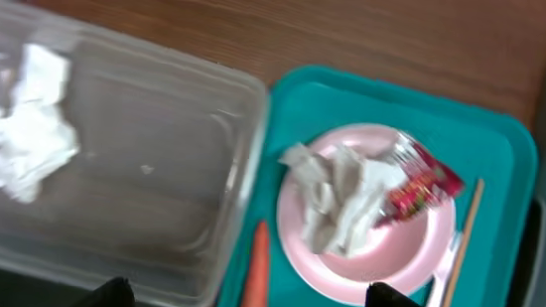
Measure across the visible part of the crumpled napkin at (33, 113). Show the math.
Physical span ≈ 13.9 cm
Opposite edges: (8, 196), (53, 52)
Span in the image = √((53 - 8)² + (196 - 52)²) = 151 px
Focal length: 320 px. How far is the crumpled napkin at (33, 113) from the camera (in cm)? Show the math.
Depth = focal length · physical span / span in the image = 320 · 13.9 / 151 = 29.5 cm
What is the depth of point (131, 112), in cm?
33.3
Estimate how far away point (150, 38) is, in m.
0.339
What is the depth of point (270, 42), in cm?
34.6
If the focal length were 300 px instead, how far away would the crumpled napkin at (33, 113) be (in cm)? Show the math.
Depth = focal length · physical span / span in the image = 300 · 13.9 / 151 = 27.6 cm
